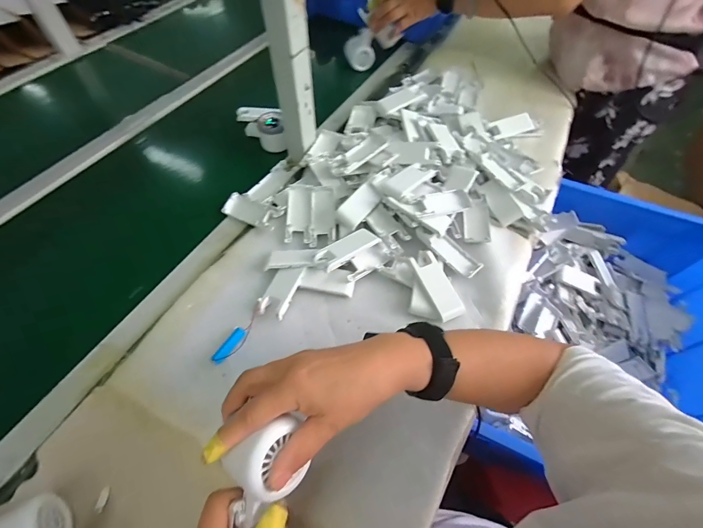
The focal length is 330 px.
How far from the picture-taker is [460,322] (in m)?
0.448

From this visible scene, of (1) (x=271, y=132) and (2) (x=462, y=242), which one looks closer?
(2) (x=462, y=242)

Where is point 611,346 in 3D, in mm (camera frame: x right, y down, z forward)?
(486, 155, 626)

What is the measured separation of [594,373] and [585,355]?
3.1 cm

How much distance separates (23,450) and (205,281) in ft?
0.835

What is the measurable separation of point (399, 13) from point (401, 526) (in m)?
0.830

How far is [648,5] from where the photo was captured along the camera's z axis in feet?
1.873

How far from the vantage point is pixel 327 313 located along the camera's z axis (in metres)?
0.463

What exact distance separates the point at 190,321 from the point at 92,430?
0.494 feet

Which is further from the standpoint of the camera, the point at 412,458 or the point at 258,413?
the point at 412,458

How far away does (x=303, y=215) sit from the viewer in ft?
1.733

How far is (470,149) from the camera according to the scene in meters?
0.575

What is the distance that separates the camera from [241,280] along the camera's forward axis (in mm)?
473

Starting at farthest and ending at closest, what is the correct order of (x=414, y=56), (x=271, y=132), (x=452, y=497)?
1. (x=414, y=56)
2. (x=271, y=132)
3. (x=452, y=497)

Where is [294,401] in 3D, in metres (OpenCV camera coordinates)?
(-0.041, 0.099, 0.242)

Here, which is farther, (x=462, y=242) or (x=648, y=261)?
(x=648, y=261)

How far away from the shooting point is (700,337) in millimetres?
593

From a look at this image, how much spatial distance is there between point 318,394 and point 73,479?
316 mm

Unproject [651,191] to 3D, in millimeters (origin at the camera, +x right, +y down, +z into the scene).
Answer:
(1260, -305, 1404)

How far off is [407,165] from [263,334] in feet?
1.148

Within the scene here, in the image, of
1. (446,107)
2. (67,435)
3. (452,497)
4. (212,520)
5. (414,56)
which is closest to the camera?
(212,520)

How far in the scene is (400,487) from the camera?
0.367m

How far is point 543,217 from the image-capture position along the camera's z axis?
0.545 metres
